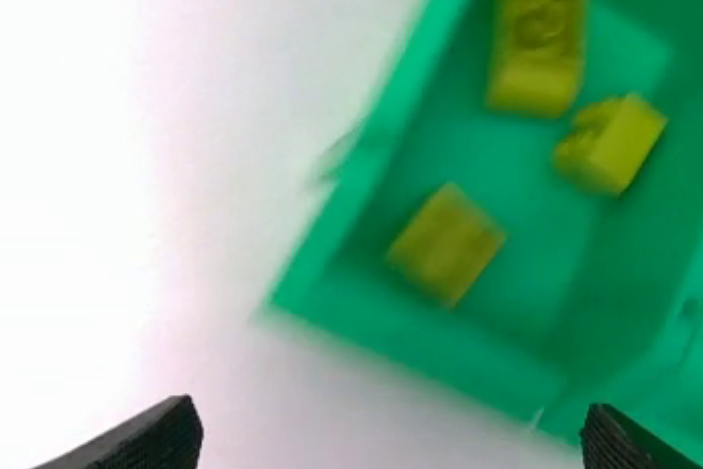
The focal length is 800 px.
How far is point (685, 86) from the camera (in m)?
0.302
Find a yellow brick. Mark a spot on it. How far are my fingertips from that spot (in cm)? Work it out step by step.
Where the fingertips would meet: pixel (387, 414), depth ~ 14.9 cm
Yellow brick: pixel (541, 19), depth ~ 29.2 cm
Ahead = object depth - fingertip depth = 29.2 - 14.9 = 14.3 cm
Right of the fingertips ~ 5.1 cm
Down from the fingertips ~ -12.8 cm
Distance = sqrt(ahead**2 + right**2 + down**2) = sqrt(14.3**2 + 5.1**2 + (-12.8)**2) = 19.9 cm
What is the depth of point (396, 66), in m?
0.221
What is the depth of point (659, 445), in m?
0.122
